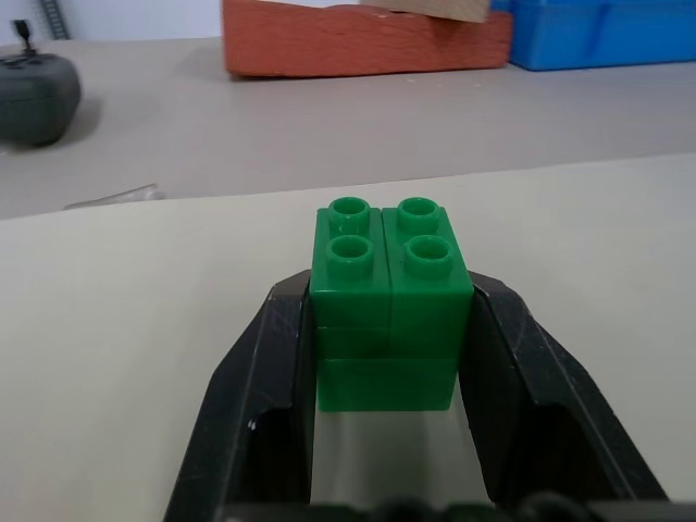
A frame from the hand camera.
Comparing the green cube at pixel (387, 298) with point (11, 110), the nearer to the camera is the green cube at pixel (387, 298).
